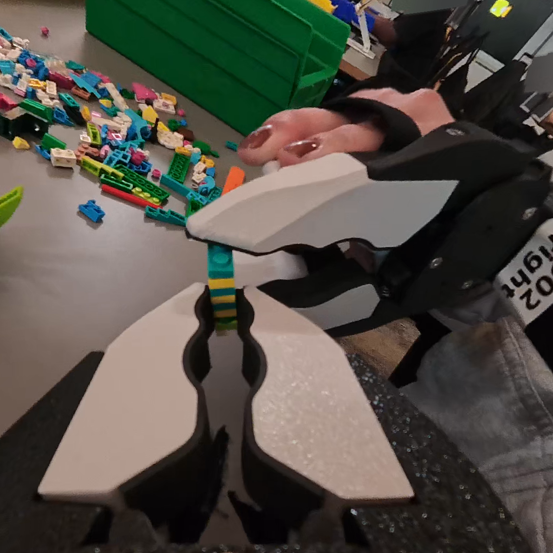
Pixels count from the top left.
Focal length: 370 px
closest between point (178,537) and point (118,300): point (178,537)
point (396,67) observed depth (centimeters): 256.0
measured distance point (15,237) to point (396,67) (centimeters): 278.4
point (201,230) or point (15,237) in front: point (201,230)
more distant: point (163,493) or point (277,173): point (277,173)
Distance (point (178,537), point (201,230)) (centimeters): 13.0
